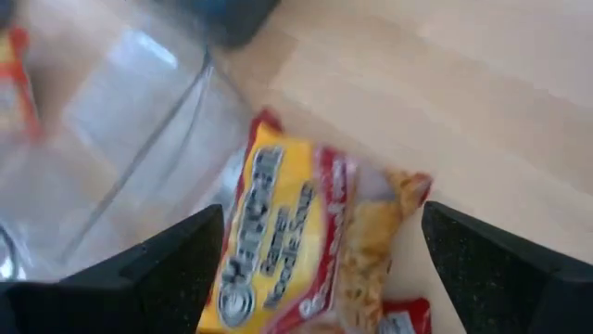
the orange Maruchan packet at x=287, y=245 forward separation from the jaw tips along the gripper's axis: 4 centimetres
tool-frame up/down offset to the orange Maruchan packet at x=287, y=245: down: 4 centimetres
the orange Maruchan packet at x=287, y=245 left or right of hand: left
